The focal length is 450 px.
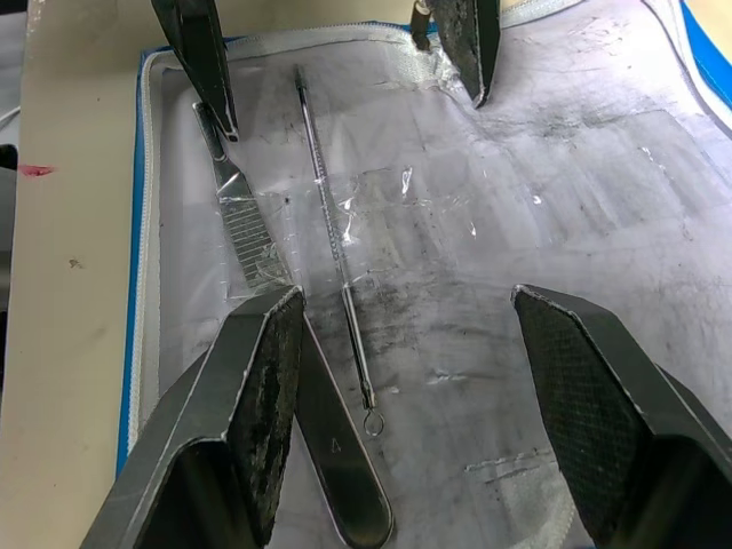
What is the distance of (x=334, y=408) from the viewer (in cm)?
9.9

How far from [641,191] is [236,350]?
12.1cm

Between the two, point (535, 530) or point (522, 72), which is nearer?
point (535, 530)

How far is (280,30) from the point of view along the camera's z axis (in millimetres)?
157

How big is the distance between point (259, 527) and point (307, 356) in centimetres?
4.2

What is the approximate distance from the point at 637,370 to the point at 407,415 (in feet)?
0.164

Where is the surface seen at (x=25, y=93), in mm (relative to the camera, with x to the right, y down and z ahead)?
(-107, -56, 140)

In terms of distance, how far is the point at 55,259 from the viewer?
113 mm

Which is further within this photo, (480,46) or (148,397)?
(480,46)

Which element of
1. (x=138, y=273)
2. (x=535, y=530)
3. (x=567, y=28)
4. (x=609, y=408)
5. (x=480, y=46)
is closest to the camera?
(x=609, y=408)

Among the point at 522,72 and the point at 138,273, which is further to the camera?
the point at 522,72

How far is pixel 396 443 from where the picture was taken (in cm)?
9.7

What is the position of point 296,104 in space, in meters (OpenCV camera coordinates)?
(-0.021, -0.052, 0.139)

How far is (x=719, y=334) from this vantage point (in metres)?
0.110

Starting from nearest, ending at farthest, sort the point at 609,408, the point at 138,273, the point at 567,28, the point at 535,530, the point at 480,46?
1. the point at 609,408
2. the point at 535,530
3. the point at 138,273
4. the point at 480,46
5. the point at 567,28

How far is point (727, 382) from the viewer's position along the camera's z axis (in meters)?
0.104

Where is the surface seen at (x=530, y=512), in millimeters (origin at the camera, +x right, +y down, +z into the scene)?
(34, 50, 92)

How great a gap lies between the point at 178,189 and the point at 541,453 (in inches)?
4.43

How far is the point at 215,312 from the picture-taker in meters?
0.106

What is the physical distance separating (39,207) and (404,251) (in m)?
0.099

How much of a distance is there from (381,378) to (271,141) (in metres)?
0.075

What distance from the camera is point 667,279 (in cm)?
11.6

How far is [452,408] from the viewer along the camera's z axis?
0.331 feet
